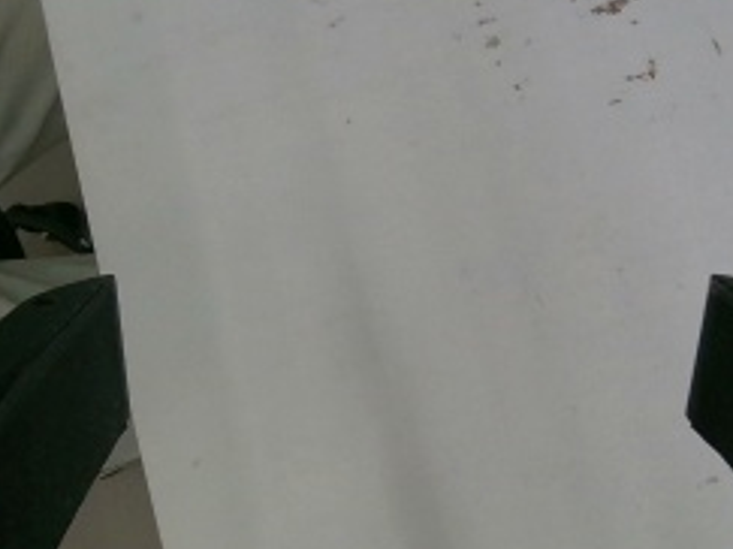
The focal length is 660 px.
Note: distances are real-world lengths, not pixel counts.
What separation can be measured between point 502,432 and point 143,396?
0.466 ft

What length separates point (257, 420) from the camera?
0.257 m

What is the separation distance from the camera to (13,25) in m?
0.429

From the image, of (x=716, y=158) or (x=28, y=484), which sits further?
(x=716, y=158)

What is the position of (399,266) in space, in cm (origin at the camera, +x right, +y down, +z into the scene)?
(1.3, -0.3, 26.8)

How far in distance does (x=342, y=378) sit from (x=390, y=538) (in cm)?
6.3

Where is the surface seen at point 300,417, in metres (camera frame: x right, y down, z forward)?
(-0.026, 0.056, 0.257)

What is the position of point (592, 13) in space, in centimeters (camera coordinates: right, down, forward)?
(9.9, -11.4, 28.7)

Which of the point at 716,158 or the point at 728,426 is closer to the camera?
the point at 728,426

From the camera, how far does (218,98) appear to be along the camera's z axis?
27.9 cm

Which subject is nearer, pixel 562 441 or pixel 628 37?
pixel 562 441

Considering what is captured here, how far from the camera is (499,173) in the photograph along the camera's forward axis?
0.274 meters

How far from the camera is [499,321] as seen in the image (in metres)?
0.265

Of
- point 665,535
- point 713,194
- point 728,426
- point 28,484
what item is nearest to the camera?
point 28,484

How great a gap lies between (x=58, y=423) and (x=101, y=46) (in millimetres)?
251

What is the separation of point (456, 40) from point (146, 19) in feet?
0.449

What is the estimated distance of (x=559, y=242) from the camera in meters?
0.270

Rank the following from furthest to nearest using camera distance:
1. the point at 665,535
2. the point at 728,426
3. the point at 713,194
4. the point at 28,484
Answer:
the point at 713,194
the point at 665,535
the point at 728,426
the point at 28,484

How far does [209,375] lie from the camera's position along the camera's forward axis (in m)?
0.260

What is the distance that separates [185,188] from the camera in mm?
272

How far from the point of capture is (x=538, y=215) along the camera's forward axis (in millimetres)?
272

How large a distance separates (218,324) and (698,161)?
0.209m

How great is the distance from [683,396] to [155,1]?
0.909ft
